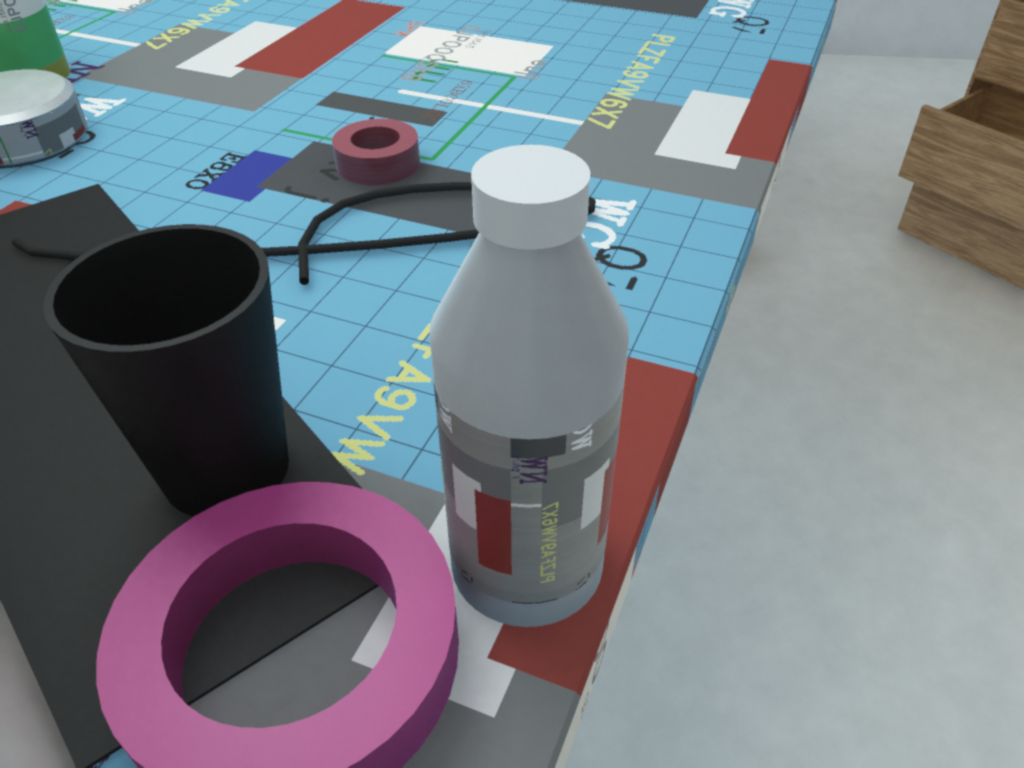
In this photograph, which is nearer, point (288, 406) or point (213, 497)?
point (213, 497)

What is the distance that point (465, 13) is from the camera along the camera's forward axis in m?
0.761

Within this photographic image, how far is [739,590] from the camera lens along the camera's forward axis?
1196 mm

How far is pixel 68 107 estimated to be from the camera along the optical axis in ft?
1.836

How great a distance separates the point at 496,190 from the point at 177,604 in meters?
0.182

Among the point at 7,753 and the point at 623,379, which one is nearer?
the point at 7,753

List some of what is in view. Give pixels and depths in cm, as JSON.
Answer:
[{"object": "cup", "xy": [189, 383], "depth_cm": 27.7}]

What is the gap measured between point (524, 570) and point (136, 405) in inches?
5.59

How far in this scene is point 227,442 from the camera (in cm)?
30.5

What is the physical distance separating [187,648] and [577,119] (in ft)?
1.472

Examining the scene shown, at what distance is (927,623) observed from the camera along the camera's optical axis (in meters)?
1.155

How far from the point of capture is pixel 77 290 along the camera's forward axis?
29.6 centimetres

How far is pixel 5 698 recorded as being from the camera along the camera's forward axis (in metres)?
0.217

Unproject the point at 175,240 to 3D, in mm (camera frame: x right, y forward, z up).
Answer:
(-127, 315, 54)

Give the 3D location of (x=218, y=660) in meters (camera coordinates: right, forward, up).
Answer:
(-0.102, 0.290, -0.096)

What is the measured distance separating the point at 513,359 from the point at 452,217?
11.88 inches

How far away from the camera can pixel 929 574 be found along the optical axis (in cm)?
121.4
